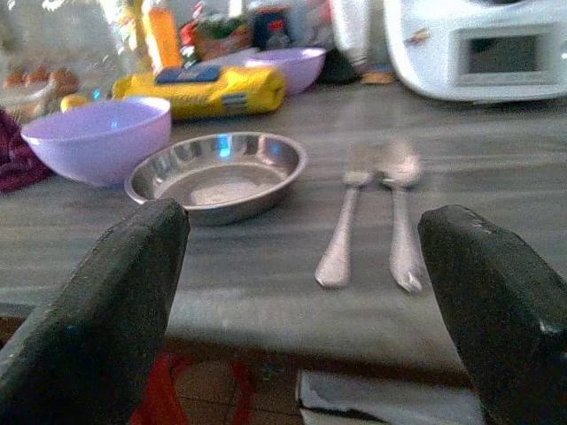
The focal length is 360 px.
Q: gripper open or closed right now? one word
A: Open
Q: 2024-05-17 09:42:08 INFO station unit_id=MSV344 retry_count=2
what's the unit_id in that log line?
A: MSV344
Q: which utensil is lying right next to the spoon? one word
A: Fork
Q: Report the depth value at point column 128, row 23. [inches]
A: Point column 128, row 23 sits about 29.0 inches away.
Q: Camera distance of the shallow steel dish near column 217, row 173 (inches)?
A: That's 14.0 inches.
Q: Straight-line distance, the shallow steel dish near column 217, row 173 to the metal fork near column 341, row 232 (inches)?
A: About 6.0 inches.
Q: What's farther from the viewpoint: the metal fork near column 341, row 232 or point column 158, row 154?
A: The farther one is point column 158, row 154.
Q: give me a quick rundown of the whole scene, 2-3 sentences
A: A grey countertop holds a shallow metal dish, a fork and a spoon, with two light purple bowls and a yellow package further back. A white appliance with a dark panel stands at the back right, and there is more clutter at the back left. Two dark gripper fingers come in from the left and right edges.
